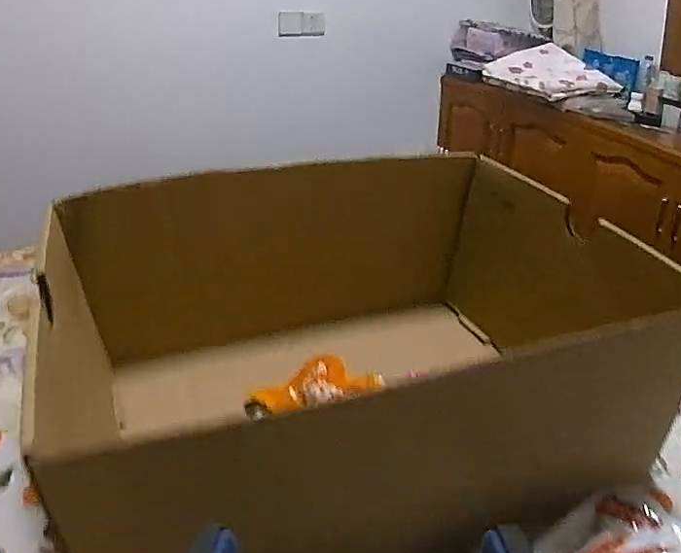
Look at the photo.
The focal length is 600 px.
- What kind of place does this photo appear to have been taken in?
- It appears to be a room in a home, with a plain pale wall and furniture.
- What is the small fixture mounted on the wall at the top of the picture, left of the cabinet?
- A white switch or socket plate
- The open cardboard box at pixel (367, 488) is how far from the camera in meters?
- 0.20 m
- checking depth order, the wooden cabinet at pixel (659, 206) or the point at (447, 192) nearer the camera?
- the point at (447, 192)
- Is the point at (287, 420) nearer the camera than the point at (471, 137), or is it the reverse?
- the point at (287, 420)
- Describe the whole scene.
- A big, open-topped cardboard box fills most of the view, with a shiny orange item lying inside it. Behind it are a pale wall with a switch or socket plate and a brown wooden cabinet with folded fabric and assorted items on top. A clear plastic package sits at the bottom right, and two blue tips poke in at the bottom edge.
